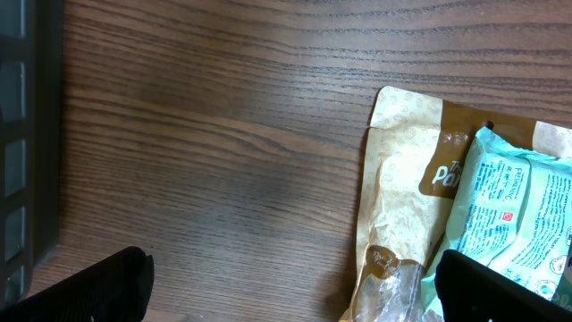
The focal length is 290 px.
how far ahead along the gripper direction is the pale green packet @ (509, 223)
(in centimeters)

Close to 7.0 cm.

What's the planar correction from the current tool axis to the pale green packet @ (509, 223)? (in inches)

It's 5.4 in right and 1.5 in down in the gripper's frame.

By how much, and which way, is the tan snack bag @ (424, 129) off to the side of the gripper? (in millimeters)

Should be 89 mm right.

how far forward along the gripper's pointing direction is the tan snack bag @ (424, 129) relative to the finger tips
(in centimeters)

Looks like 10.7 cm.

